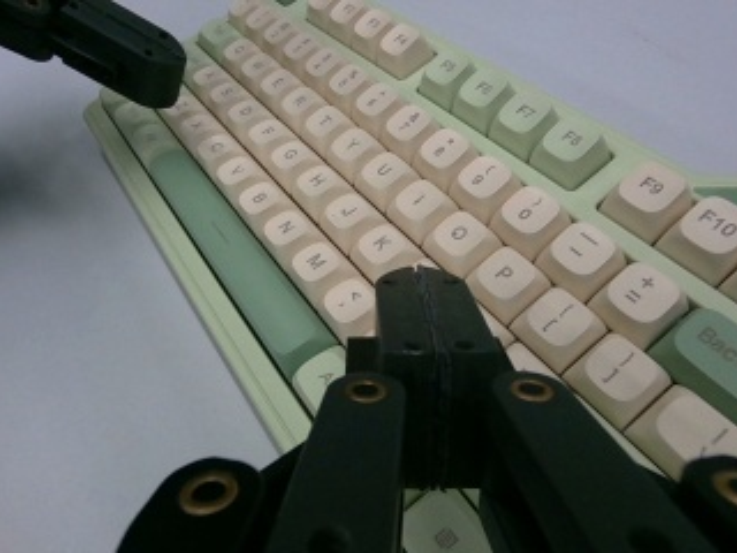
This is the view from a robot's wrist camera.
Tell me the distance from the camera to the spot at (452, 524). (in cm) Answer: 10.9
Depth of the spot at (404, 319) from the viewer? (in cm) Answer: 8.5
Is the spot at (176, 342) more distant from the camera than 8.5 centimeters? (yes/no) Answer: Yes
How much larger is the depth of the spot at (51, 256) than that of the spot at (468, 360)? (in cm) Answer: 14.9
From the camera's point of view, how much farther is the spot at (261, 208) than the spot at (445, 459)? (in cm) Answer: 9.8
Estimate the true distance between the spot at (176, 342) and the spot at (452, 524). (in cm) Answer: 12.1
